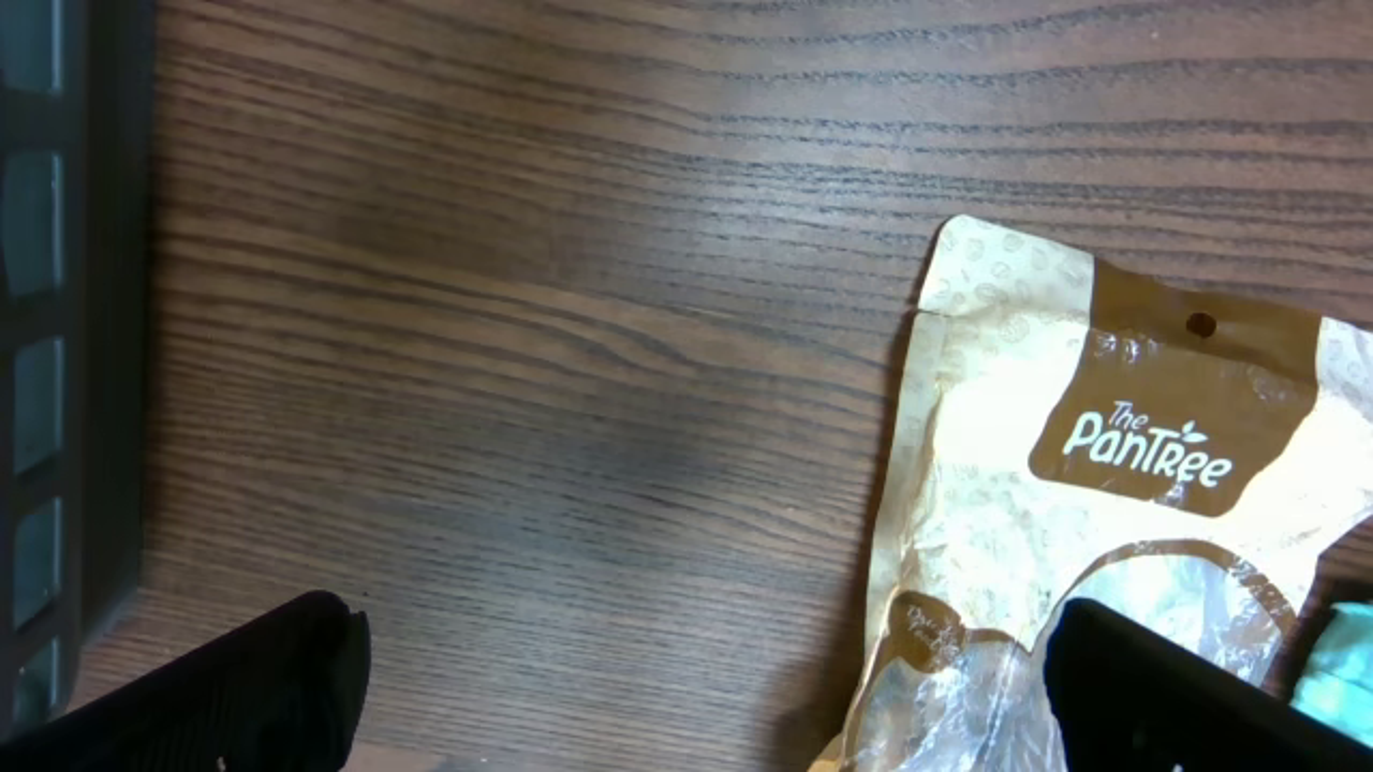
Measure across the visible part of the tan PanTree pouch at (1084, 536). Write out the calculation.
Actual span ~ 13.4 cm
Edge pixels: (884, 492), (1307, 587)
Span in the image = sqrt((1307 - 884)**2 + (587 - 492)**2) = 434 px
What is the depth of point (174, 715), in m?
0.065
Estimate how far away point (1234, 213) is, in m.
0.191
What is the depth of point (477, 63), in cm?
17.2
